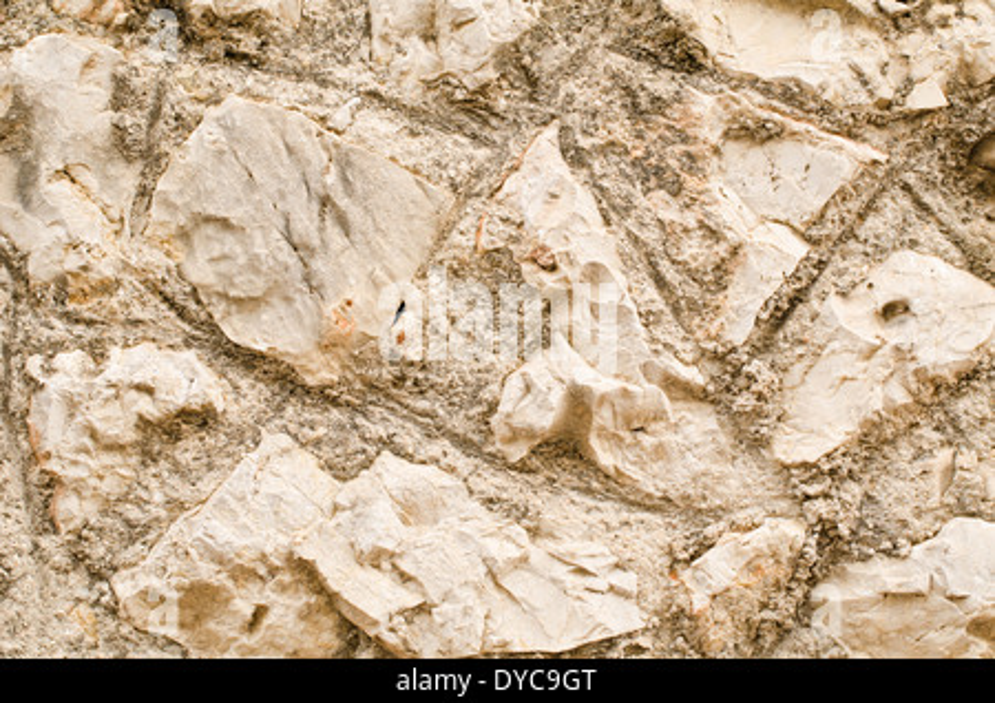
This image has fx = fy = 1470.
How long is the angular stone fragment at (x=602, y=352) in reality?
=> Approx. 25.0 centimetres.
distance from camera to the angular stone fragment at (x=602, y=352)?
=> Approx. 99.8 centimetres.
